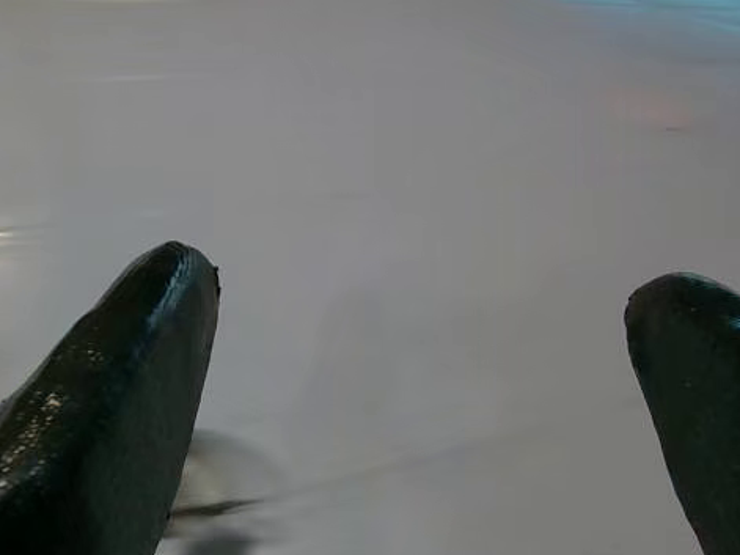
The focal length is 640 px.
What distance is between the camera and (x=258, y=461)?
0.165 metres

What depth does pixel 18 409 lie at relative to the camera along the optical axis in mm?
62

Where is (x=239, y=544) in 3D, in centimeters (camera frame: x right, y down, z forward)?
(-3.0, 6.1, 14.9)

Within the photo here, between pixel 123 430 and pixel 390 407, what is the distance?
0.124m

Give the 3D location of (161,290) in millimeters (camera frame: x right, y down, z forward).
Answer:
(-27, 2, 82)

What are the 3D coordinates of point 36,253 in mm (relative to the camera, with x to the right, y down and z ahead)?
(-112, -8, 212)

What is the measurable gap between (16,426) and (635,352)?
0.087 meters

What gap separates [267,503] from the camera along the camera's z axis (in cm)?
15.7

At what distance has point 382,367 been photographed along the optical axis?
0.643 feet

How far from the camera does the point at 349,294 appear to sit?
21.9 cm

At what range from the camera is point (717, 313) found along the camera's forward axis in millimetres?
84

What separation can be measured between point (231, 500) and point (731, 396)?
11.7cm

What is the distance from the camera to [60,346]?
0.071m

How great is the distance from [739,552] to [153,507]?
7.0 centimetres

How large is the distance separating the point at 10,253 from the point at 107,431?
17.5 cm

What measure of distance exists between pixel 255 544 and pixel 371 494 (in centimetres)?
3.1

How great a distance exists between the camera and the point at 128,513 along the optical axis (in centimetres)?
7.0

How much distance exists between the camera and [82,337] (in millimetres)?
71
